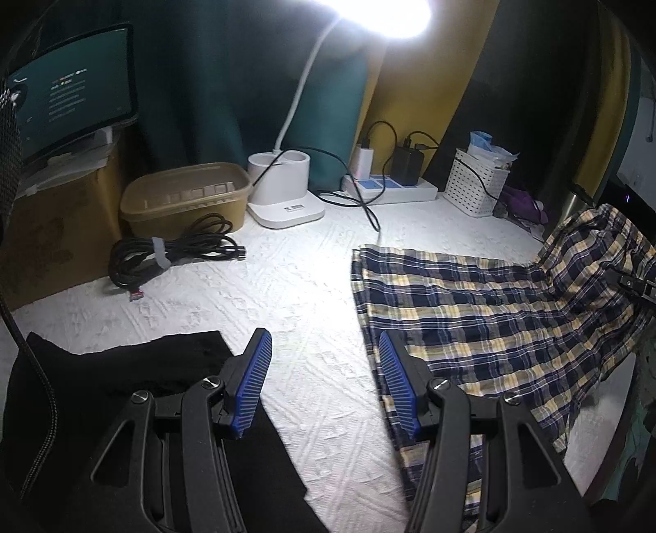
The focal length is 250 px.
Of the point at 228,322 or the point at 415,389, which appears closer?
the point at 415,389

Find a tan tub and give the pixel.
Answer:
(184, 197)

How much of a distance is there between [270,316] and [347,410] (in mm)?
100

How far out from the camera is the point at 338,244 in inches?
11.73

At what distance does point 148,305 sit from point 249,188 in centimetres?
16.4

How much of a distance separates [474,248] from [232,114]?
397 millimetres

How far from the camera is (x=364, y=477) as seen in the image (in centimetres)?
12.2

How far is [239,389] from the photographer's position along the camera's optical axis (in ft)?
0.246

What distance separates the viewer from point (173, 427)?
61mm

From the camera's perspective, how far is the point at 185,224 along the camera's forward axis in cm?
23.3

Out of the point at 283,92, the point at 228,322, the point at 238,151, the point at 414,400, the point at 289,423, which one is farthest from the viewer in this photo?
the point at 238,151

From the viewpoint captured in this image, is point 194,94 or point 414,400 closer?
point 414,400

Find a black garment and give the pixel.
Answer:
[122,394]

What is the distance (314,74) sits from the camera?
22.3 cm

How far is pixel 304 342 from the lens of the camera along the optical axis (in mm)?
196

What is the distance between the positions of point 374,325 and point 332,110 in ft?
0.840

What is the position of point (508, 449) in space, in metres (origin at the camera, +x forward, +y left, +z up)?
(0.042, -0.049, -0.048)

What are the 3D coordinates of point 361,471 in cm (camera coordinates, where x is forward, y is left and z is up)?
(12.6, -2.3, -13.1)

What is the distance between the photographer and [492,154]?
33.8 centimetres

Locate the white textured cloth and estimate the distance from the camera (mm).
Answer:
(295,295), 230 mm
